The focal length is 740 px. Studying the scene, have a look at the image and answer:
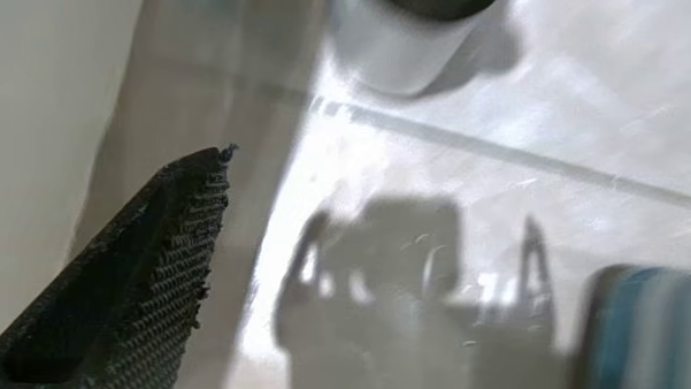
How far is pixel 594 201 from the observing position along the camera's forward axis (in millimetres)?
409

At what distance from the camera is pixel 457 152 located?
410mm

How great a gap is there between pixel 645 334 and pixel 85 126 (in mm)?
299

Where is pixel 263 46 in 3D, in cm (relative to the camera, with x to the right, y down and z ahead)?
(-4.3, -8.0, 40.8)

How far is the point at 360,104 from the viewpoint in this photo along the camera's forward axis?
0.41 meters

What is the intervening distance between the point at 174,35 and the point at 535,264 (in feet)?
0.76

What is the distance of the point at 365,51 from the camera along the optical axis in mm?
358

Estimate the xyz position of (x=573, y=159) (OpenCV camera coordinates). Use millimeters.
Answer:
(130, -20, 412)

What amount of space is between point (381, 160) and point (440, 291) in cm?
7.9

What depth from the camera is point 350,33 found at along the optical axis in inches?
14.14

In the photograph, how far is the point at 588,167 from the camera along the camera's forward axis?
1.351 ft

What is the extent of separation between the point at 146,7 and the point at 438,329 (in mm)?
230

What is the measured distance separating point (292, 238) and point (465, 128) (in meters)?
0.11

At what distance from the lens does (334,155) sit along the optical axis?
0.41 meters

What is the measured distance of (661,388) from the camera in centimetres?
30.7

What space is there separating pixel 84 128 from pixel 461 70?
20.3 centimetres

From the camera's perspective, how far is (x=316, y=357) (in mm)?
391

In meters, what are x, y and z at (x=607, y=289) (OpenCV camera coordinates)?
(0.148, 0.053, 0.403)
